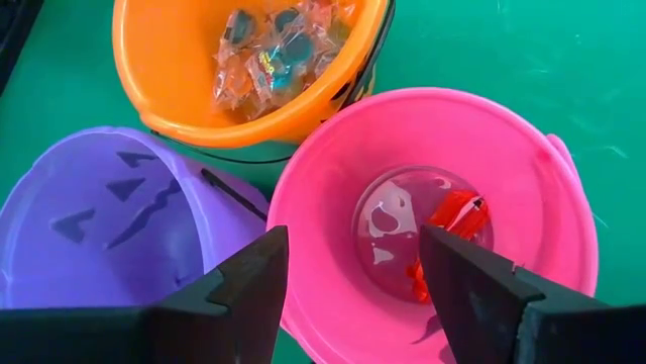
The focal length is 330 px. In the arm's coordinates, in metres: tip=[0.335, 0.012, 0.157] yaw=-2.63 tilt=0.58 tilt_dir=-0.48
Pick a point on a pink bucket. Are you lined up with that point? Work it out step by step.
Pink bucket: pixel (438, 127)
Going straight down, the gripper lands at: (411, 229)
Gap right in the image ≈ 0.025 m
Gap up in the image ≈ 0.057 m
Image right, in the arm's axes = (cos(yaw), sin(yaw)) = (cos(-2.63), sin(-2.63)) = (-0.872, -0.490)
Image up, in the arm's axes = (-sin(yaw), cos(yaw)) = (0.490, -0.872)
Move = gap right × image right + gap up × image up = 0.025 × (-0.872, -0.490) + 0.057 × (0.490, -0.872) = (0.006, -0.062) m
Target = tip + move = (0.335, 0.012) + (0.006, -0.062) = (0.341, -0.050) m
Length of the move = √(0.006² + (-0.062)²) = 0.062 m
Lined up (within 0.02 m)? 0.062 ≥ 0.02, so no
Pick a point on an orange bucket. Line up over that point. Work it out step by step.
Orange bucket: pixel (167, 30)
Going straight down, the gripper lands at: (411, 229)
Gap right in the image ≈ -0.146 m
Gap up in the image ≈ 0.135 m
Image right, in the arm's axes = (cos(yaw), sin(yaw)) = (cos(-2.63), sin(-2.63)) = (-0.872, -0.490)
Image up, in the arm's axes = (-sin(yaw), cos(yaw)) = (0.490, -0.872)
Move = gap right × image right + gap up × image up = -0.146 × (-0.872, -0.490) + 0.135 × (0.490, -0.872) = (0.193, -0.046) m
Target = tip + move = (0.335, 0.012) + (0.193, -0.046) = (0.528, -0.034) m
Length of the move = √(0.193² + (-0.046)²) = 0.198 m
Lined up to begin with (within 0.02 m)? 0.198 ≥ 0.02, so no
